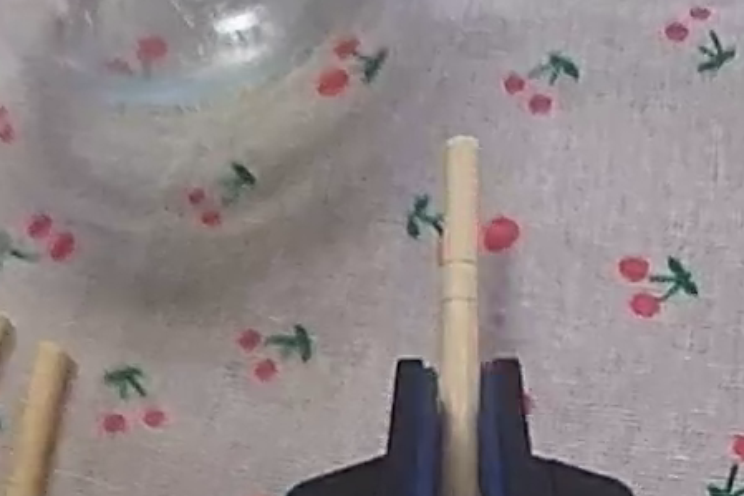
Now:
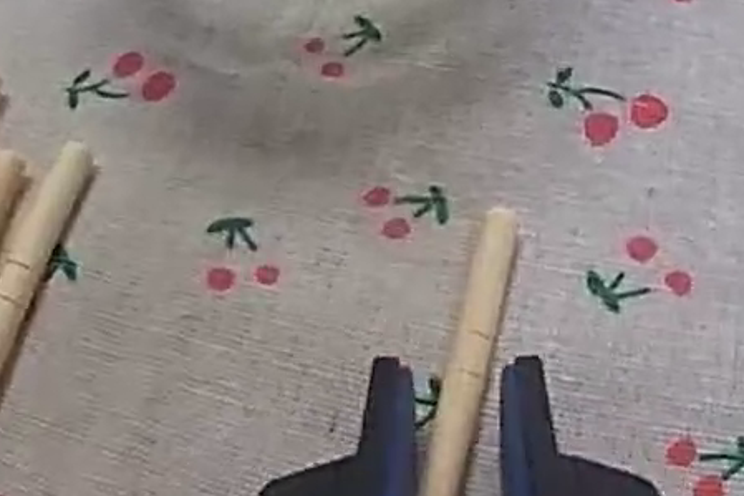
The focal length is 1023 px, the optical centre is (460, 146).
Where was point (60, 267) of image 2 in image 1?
out of view
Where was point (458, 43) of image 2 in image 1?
[323, 183]
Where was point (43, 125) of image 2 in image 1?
out of view
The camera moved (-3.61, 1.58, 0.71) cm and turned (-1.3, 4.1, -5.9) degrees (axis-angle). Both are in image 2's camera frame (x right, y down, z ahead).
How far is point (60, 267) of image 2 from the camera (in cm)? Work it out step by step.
In image 1: out of view, so can't triangulate
Depth by eye ~ 14.4 cm
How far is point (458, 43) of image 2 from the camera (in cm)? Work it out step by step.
In image 1: (323, 183)
Lens distortion: small
With the camera's turn undone = (323, 183) rotated by (1.3, -4.1, 5.9) degrees = (246, 142)
Parallax in x = 246 - 458 = -212 px
Pixels from centre = 246 - 460 = -214 px
Depth = (focal length * move right - pixels from centre * move ahead) / parallax = (1023 * (-3.61) - (-214) * 0.71) / (-212) = (-3693.03 - (-151.94)) / (-212) = -3541.09 / (-212) = 16.7 cm
